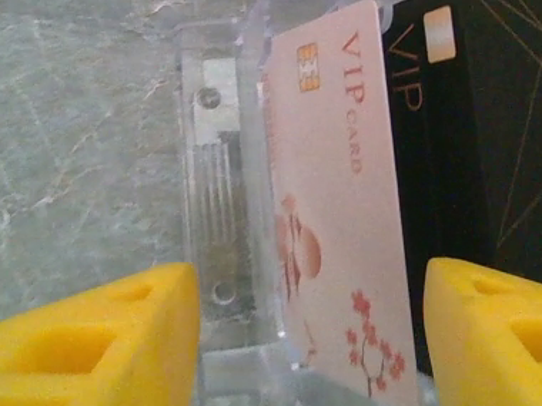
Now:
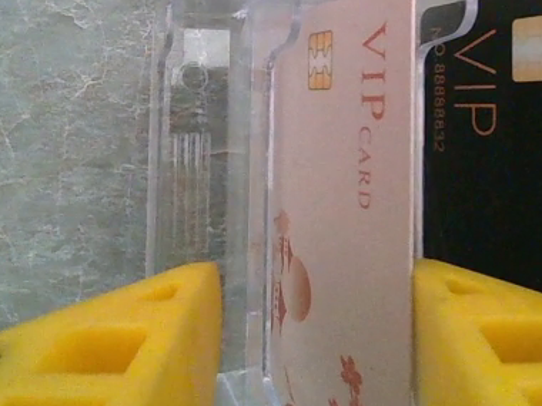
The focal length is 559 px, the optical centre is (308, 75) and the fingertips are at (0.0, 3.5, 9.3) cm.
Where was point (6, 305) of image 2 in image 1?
[98, 268]
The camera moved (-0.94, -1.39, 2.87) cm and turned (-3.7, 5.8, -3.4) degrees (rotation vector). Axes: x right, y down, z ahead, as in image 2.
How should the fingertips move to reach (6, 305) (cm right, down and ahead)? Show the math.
Match in image 1: (98, 268)
Lens distortion: small
Corrected for the turn = (98, 268) rotated by (3.7, -5.8, 3.4) degrees = (25, 221)
Disparity in y = 221 − 305 = -84 px
Pixels from centre = 221 − 75 = 146 px
Depth = (focal length × move down − pixels from centre × move ahead) / disparity = (559 × (-1.39) − 146 × 2.87) / (-84) = (-777.01 − 419.02) / (-84) = -1196.03 / (-84) = 14.2 cm
Right of the camera = (x − centre x) × depth / focal length = (6 − 308) × 14.2 / 559 = -7.7 cm
Down from the camera = (y − centre y) × depth / focal length = (305 − 75) × 14.2 / 559 = 5.8 cm
Offset = (right, down, depth) − fingertips = (-7.7, 5.8, 14.2) − (0.0, 3.5, 9.3) = (-7.7, 2.3, 4.9) cm
Between the fingers? no
